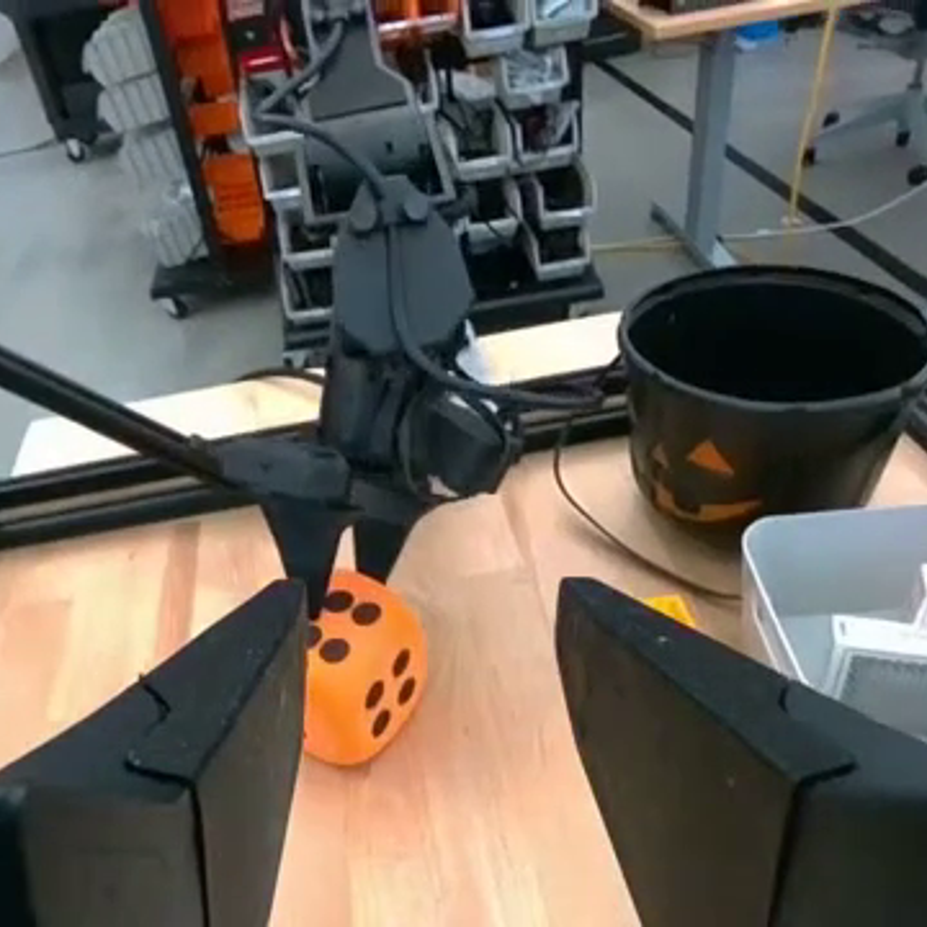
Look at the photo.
[INFO] tool-frame planar TCP move to the orange die: Left: 0.3 cm, down: 19.1 cm.
[INFO] required lateral move for the small grey plastic bin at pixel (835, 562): Right.
[INFO] tool tip to the small grey plastic bin along axis: 32.1 cm.
